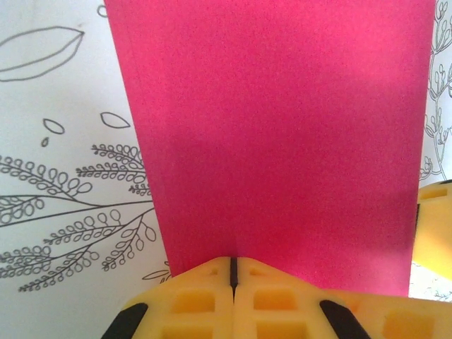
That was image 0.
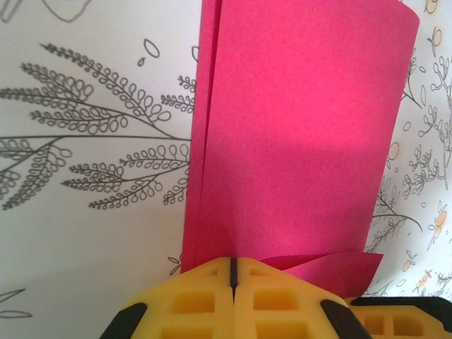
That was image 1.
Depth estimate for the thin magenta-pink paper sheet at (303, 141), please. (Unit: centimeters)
It's about 9.7cm away.
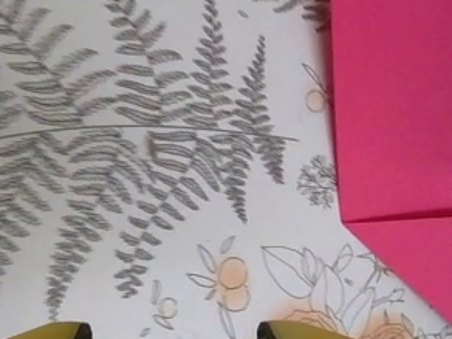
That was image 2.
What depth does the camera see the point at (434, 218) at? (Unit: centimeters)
It's roughly 23.0cm from the lens.
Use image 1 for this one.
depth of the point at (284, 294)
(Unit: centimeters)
It's about 7.1cm away.
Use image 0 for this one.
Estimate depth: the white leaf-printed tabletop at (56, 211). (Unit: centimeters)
6.6cm.
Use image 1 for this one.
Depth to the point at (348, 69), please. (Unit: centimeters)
Maybe 10.0cm.
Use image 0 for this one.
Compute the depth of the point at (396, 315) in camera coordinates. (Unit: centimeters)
I'd estimate 6.6cm.
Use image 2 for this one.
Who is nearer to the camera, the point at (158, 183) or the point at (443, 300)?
It looks like the point at (158, 183) is nearer.
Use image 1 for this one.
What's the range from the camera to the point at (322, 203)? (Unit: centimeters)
Looks like 11.1cm.
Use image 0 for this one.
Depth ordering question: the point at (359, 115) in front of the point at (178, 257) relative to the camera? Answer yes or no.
no
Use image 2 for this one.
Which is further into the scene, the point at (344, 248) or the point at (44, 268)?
Probably the point at (344, 248).
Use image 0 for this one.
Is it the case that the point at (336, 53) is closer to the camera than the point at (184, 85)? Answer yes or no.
no
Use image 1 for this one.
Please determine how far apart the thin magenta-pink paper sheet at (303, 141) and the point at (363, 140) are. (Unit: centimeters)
roughly 3.5cm
